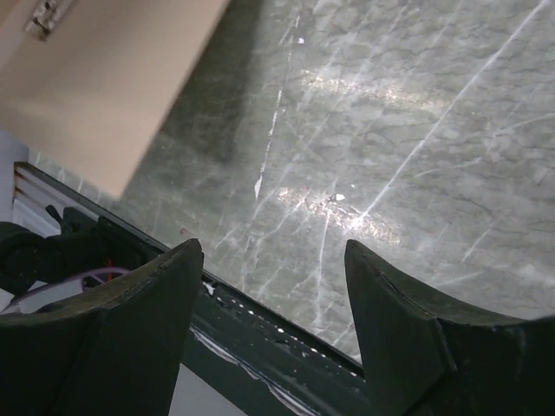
| camera depth of pixel (x=491, y=40) | 227 millimetres |
| range to pixel (x=512, y=53) | 221 millimetres |
| pixel (x=530, y=204) camera range | 223 millimetres |
| pixel (x=422, y=355) vs pixel (x=172, y=273) closest | pixel (x=422, y=355) |
| pixel (x=230, y=159) depth estimate | 356 millimetres |
| pixel (x=172, y=273) to pixel (x=512, y=53) dist | 248 millimetres |
| spatial distance pixel (x=377, y=325) to pixel (x=422, y=355) | 32 millimetres |
